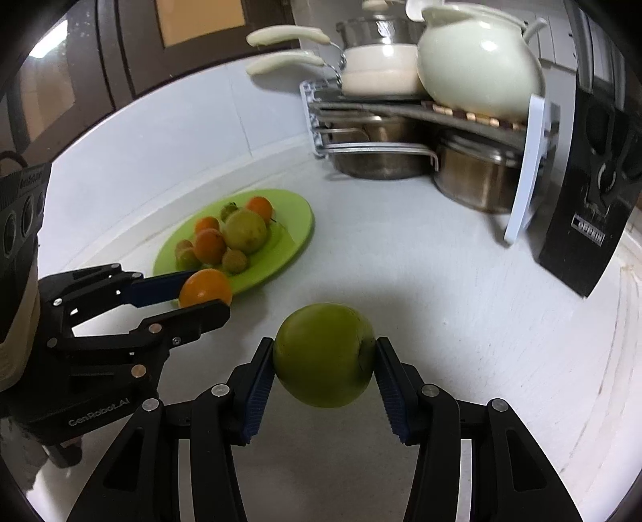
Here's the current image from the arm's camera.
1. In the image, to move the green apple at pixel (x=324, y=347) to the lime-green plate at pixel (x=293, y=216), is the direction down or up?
up
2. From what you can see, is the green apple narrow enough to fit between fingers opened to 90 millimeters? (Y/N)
Y
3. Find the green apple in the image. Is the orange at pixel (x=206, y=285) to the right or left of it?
left
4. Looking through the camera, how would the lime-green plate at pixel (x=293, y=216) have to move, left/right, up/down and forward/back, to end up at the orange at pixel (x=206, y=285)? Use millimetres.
left 32; down 79; back 163
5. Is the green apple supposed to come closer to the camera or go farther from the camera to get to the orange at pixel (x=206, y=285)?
farther
